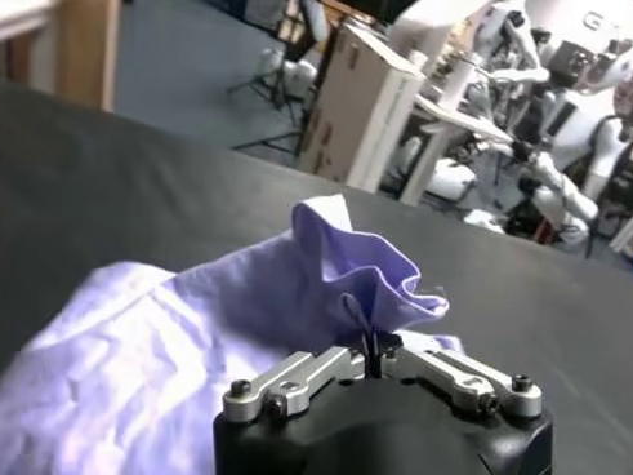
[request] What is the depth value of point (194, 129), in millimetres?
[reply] 2554 millimetres.
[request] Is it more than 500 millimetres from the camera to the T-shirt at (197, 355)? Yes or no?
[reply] No.
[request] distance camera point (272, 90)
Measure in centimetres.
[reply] 355.4 centimetres.
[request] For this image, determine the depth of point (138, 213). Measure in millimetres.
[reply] 407 millimetres.
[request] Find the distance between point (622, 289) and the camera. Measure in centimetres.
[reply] 68.4 centimetres.
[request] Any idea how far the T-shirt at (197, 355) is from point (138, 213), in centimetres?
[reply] 18.3 centimetres.
